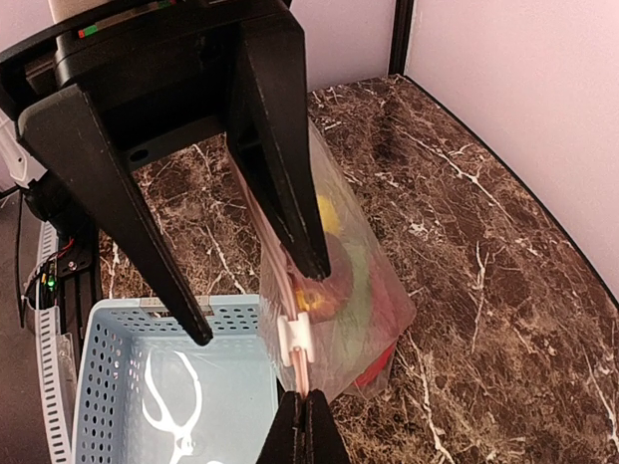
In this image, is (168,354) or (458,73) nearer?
(168,354)

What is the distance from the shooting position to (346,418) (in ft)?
1.099

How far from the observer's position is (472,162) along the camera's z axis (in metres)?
0.561

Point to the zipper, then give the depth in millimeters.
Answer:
(294, 339), 93 millimeters

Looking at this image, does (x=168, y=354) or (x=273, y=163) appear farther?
(x=168, y=354)

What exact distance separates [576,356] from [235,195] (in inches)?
22.19

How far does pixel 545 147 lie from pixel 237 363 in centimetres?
58.4

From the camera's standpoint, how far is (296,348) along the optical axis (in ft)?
0.301

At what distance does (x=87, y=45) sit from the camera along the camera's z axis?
6.8 centimetres

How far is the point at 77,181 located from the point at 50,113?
19 mm

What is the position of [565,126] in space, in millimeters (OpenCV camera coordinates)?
(414, -169, 426)

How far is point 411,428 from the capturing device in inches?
12.76

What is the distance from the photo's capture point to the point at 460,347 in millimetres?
377

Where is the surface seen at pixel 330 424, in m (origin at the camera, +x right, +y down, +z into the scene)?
(0.005, 0.046, 0.073)

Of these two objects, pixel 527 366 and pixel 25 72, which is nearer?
pixel 25 72

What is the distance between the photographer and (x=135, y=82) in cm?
8.3

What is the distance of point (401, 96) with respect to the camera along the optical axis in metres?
0.683

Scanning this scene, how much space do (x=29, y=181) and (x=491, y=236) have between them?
0.665m
